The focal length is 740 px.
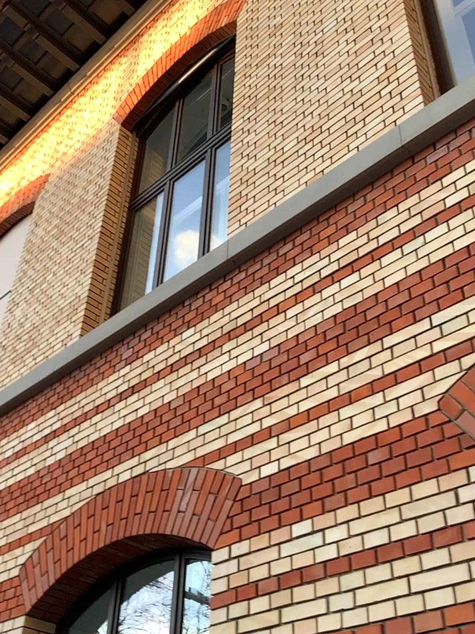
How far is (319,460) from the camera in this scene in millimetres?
3424

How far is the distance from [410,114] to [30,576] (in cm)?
366

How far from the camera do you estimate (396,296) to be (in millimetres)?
3581

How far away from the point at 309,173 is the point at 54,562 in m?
2.90

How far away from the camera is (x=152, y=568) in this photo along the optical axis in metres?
4.30

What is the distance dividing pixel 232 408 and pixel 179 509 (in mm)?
612

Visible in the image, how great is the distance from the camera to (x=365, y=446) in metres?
3.27

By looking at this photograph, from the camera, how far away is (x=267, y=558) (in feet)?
11.0

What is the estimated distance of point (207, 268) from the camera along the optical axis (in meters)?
4.86

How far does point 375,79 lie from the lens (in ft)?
15.2

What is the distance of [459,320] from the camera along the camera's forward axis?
10.6 feet

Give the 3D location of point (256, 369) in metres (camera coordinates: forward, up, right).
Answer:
(4.06, -0.29, 0.11)

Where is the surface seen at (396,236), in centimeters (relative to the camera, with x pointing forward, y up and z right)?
(378, 41, 81)

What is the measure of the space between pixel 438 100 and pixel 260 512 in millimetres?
2284

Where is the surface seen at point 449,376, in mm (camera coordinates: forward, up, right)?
(3138, -253, 895)

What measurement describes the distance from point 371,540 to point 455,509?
1.26 ft

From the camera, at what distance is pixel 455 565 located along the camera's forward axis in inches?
107

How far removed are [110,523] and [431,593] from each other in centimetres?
224
